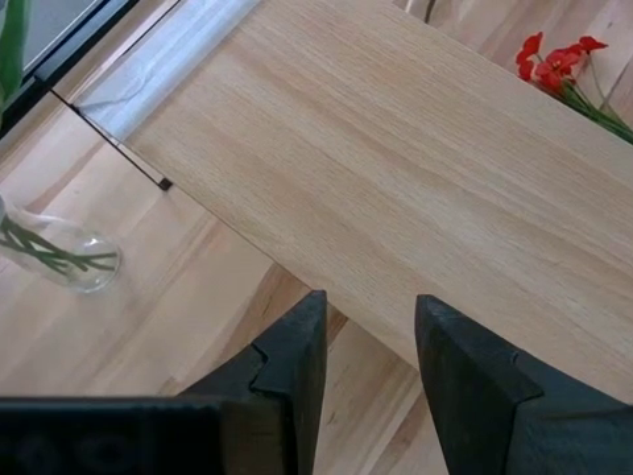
Which one is closer to the lens, the spot at [54, 251] or the spot at [21, 103], in this image? Answer in a sentence. Answer: Of the spot at [54, 251] and the spot at [21, 103], the shallower in depth is the spot at [54, 251].
How far does the camera sit from the spot at [450, 242]? Answer in a sentence. Answer: The distance from the camera to the spot at [450, 242] is 25.3 centimeters.
What's the distance from my viewpoint to the spot at [78, 350]? Answer in a sentence. Answer: The camera sees the spot at [78, 350] at a depth of 39.9 centimeters.
